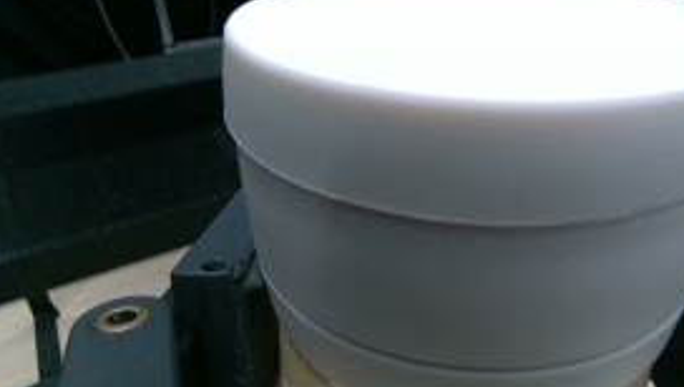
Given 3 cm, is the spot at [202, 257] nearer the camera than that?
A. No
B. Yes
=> A.
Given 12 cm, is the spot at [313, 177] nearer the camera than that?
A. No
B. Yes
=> B.
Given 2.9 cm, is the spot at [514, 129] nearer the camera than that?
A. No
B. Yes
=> A.
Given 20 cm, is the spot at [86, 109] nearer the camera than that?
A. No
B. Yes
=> A.
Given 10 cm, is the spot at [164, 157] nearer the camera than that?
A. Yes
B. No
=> B.
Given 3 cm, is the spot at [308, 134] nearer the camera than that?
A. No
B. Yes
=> A.
